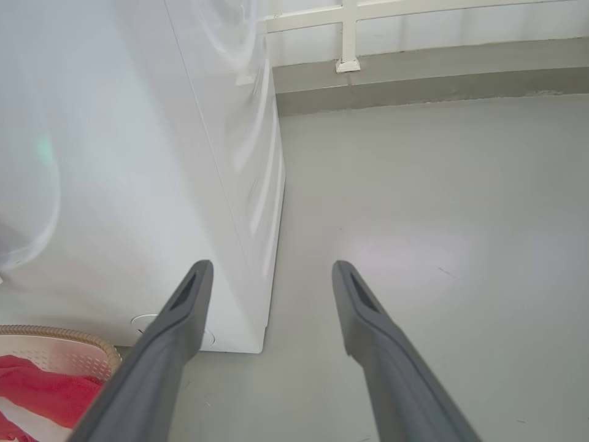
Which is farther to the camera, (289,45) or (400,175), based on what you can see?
(289,45)

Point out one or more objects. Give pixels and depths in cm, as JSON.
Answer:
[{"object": "washing machine", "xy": [116, 153], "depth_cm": 18.3}, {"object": "basket", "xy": [24, 332], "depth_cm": 32.0}]

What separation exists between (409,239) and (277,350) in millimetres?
309

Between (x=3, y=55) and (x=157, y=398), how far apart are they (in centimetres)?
22.0

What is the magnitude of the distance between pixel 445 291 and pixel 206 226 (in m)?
0.402

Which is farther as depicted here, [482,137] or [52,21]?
[482,137]

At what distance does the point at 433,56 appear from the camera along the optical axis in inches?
40.71

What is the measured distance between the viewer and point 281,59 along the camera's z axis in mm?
1101

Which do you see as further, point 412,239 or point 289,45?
point 289,45

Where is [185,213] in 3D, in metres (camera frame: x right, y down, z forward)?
(-0.080, -0.005, 0.215)

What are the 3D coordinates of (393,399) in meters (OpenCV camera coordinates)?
(0.020, 0.037, 0.061)

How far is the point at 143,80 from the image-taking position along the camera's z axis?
0.511 feet

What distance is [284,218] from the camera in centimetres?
63.8

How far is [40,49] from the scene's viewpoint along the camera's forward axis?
0.470 feet

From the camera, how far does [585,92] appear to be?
2.924 feet

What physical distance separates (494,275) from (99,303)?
562 mm

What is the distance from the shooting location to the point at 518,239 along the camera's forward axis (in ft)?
1.768

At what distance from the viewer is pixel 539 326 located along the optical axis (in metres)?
0.424
